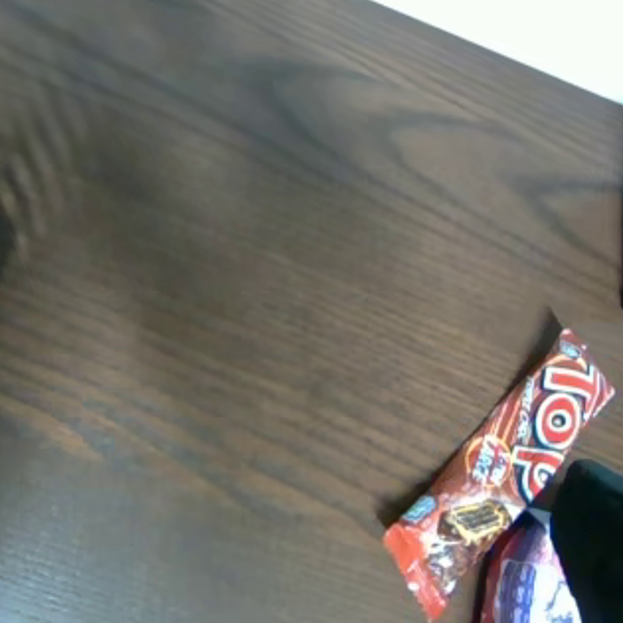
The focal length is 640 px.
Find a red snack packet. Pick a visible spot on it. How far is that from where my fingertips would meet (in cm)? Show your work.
Where the fingertips would meet: at (239, 495), depth ≈ 9.5 cm
Red snack packet: at (507, 461), depth ≈ 34.7 cm
Forward = object depth - fingertip depth = 34.7 - 9.5 = 25.2 cm
Right of the fingertips ≈ 14.3 cm
Down from the fingertips ≈ 7.1 cm
Total distance = √(forward² + right² + down²) = √(25.2² + 14.3² + 7.1²) = 29.8 cm
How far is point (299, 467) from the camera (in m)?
0.342
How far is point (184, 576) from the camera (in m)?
0.314
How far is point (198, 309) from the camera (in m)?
0.359
